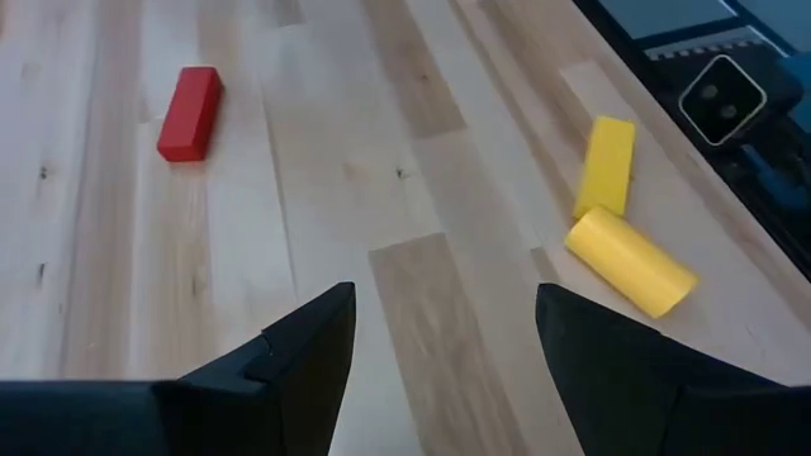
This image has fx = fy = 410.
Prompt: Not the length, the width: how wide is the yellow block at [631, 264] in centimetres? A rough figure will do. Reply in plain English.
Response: Maybe 3 cm.

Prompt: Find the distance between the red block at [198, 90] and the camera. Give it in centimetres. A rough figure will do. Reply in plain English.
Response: It's 28 cm away.

